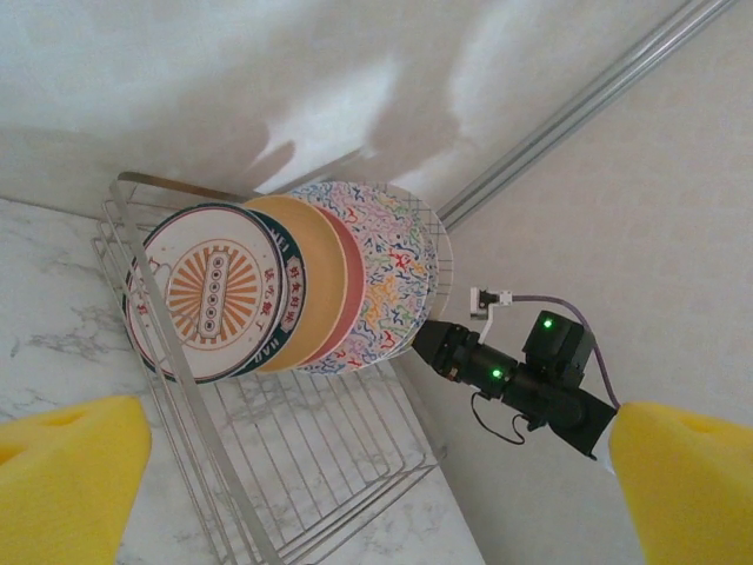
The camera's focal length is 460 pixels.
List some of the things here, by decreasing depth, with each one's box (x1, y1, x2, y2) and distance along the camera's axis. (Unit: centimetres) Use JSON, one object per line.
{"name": "colorful patterned plate", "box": [369, 184, 454, 358], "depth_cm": 60.7}
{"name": "colorful patterned plate", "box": [292, 182, 429, 374], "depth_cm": 59.4}
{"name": "colorful patterned plate", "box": [367, 184, 439, 358], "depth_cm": 59.3}
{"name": "metal dish rack", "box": [92, 173, 445, 565], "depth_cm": 52.6}
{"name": "colorful patterned plate", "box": [304, 208, 366, 365], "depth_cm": 50.1}
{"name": "yellow plate", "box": [244, 195, 347, 373], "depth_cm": 48.7}
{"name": "colorful patterned plate", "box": [124, 204, 286, 383], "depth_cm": 46.1}
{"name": "colorful patterned plate", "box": [235, 211, 307, 375], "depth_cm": 44.8}

